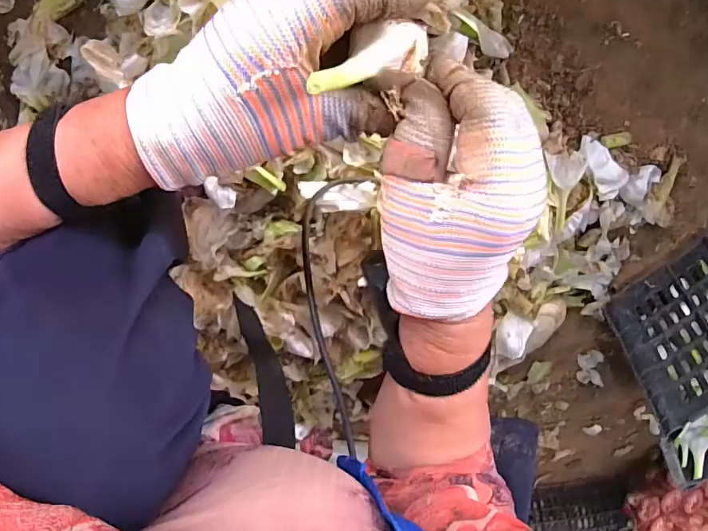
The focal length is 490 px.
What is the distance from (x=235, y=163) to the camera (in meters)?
0.22

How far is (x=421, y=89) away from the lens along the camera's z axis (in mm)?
215

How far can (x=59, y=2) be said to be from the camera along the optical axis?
0.37 meters

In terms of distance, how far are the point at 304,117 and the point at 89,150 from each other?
0.11m

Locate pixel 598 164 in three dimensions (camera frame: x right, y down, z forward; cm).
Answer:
(26.9, -10.2, 47.9)

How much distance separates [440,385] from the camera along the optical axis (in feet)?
0.94

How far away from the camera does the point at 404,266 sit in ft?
0.80

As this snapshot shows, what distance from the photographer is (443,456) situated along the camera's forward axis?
12.54 inches

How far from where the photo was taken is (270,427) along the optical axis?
41.5cm

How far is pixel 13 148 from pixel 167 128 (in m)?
0.10

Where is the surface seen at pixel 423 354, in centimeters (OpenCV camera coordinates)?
(4.0, 5.2, 27.8)

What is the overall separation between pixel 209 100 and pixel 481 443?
11.49 inches

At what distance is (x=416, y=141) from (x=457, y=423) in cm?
18.9

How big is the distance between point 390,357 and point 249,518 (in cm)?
13.9

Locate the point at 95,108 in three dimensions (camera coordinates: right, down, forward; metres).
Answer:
(-0.128, -0.076, 0.209)

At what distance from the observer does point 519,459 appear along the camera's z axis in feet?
1.56

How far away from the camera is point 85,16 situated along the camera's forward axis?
39.3 cm
